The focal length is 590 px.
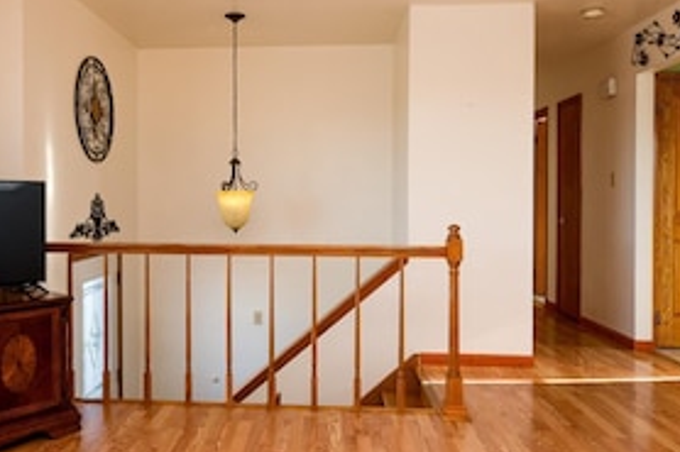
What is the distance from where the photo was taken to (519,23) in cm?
406

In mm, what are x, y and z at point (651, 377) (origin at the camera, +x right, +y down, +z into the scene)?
(1929, 951, 4112)

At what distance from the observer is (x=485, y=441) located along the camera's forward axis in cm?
290

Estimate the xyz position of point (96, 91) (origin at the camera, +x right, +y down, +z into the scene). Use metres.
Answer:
(-1.80, -0.99, 4.07)

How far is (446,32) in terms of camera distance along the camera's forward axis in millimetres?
4051

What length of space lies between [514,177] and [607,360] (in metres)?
1.50

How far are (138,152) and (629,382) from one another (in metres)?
4.15

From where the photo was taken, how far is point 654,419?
3.34 meters

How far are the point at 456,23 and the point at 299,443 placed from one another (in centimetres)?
286

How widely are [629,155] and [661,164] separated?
0.77 ft

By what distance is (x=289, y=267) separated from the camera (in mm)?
5255

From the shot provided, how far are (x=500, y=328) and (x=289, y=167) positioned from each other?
2234mm

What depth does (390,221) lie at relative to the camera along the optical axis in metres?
5.29

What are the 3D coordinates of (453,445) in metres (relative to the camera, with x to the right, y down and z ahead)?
(0.48, 0.99, 2.82)

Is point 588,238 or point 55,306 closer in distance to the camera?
point 55,306

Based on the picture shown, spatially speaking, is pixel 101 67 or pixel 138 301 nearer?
pixel 101 67

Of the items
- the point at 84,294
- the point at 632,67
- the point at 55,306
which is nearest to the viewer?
the point at 55,306

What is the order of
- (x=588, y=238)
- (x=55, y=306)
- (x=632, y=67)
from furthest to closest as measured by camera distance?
(x=588, y=238) → (x=632, y=67) → (x=55, y=306)

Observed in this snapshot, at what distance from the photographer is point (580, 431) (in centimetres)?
309

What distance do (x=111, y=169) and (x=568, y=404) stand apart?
11.5 ft

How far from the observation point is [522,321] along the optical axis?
4.17m

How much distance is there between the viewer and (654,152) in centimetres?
471
